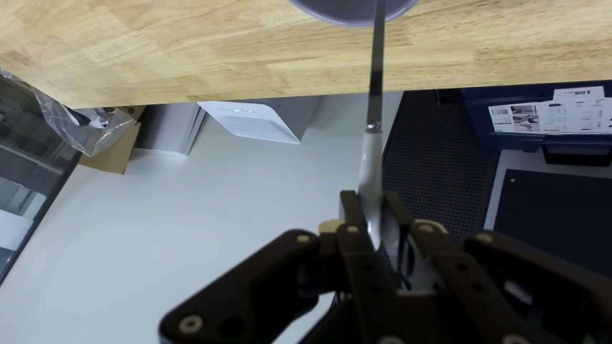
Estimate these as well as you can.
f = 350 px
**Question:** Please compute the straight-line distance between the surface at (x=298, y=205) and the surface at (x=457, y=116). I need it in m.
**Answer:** 0.56 m.

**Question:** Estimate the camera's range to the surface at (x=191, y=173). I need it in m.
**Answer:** 1.60 m.

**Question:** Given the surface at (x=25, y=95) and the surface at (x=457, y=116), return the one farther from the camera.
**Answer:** The surface at (x=25, y=95).

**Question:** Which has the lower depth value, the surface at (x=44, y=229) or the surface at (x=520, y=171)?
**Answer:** The surface at (x=520, y=171).

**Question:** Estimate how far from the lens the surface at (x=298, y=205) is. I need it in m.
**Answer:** 1.18 m.

